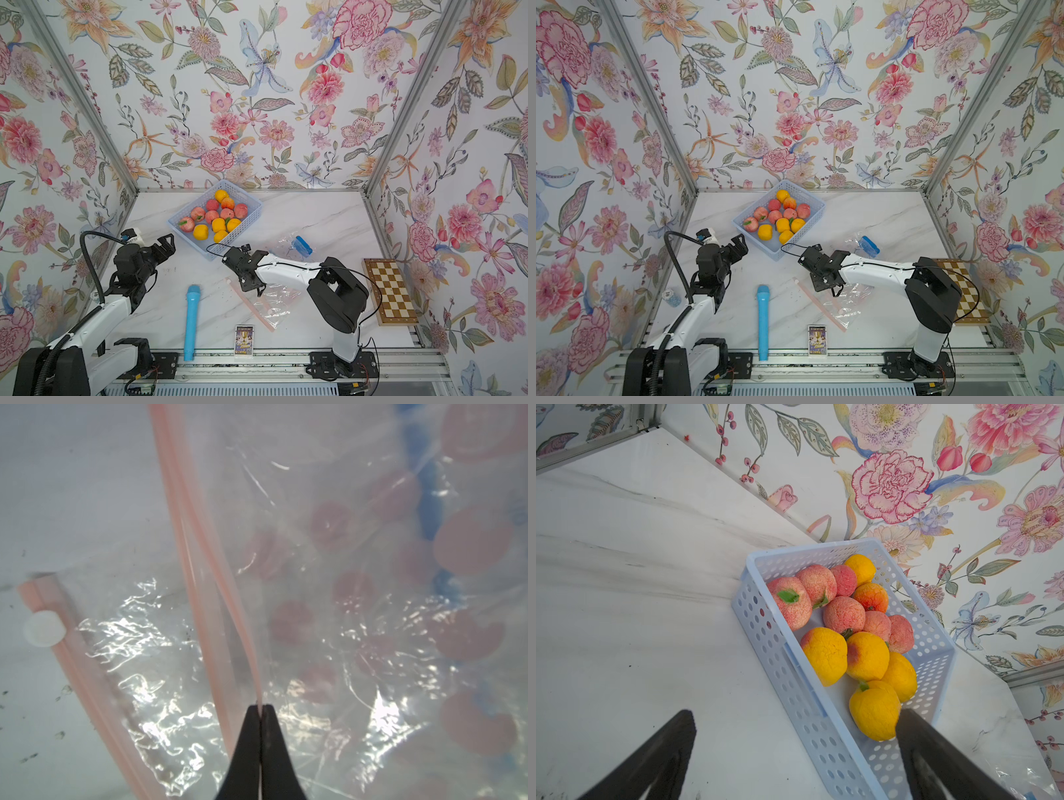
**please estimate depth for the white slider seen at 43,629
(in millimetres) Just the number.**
104

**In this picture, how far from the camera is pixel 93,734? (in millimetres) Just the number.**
115

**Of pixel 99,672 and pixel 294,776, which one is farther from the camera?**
pixel 99,672

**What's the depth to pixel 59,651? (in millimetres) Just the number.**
107

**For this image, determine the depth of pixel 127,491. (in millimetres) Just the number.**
100

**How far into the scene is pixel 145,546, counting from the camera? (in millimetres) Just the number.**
104

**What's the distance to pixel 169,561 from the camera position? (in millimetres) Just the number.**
105

